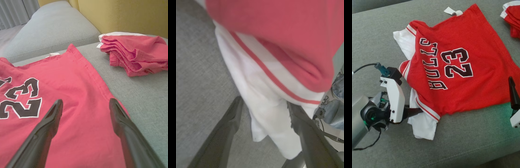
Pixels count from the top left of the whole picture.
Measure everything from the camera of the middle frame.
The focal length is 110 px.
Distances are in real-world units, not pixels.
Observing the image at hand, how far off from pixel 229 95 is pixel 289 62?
0.054 meters

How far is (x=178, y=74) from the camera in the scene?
72mm

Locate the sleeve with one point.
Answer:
(266, 116)

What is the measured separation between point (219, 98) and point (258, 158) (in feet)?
0.257

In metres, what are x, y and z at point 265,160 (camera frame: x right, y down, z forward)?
(0.006, 0.084, 0.120)

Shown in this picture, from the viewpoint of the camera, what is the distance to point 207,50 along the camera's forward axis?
0.255 ft

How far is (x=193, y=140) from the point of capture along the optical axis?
80mm

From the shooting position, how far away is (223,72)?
0.085m

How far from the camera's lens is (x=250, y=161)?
109 millimetres

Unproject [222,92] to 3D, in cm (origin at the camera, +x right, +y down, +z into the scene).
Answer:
(-2.8, 0.6, 8.7)

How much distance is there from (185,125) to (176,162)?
0.088ft

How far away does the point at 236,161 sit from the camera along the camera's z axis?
0.101 m

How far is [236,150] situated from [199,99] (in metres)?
0.058

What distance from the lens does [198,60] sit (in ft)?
0.250

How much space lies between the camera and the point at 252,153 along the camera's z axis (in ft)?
0.363
